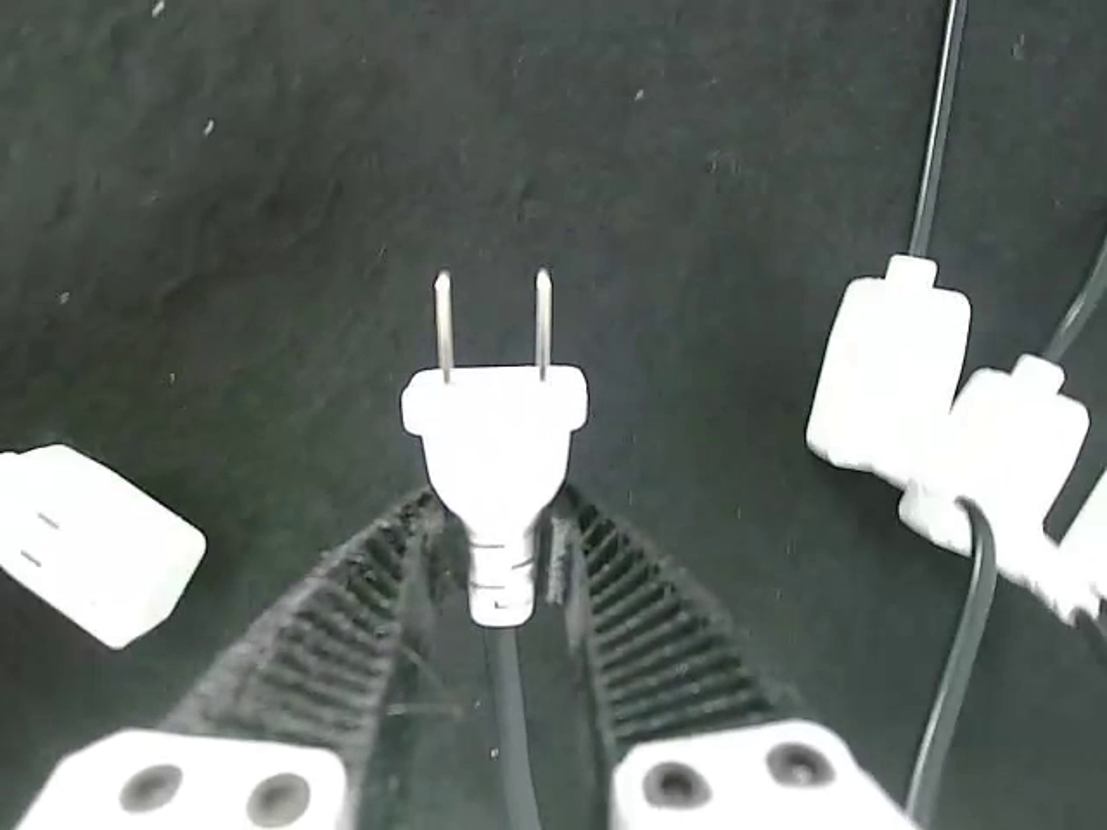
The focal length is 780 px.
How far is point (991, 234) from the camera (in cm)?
22.0
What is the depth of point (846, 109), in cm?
21.0
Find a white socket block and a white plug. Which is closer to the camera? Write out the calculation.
White socket block: pixel (893, 362), depth ≈ 20.4 cm
White plug: pixel (493, 424), depth ≈ 11.8 cm
Comparison: 11.8 < 20.4
Closer: white plug
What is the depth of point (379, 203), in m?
0.204
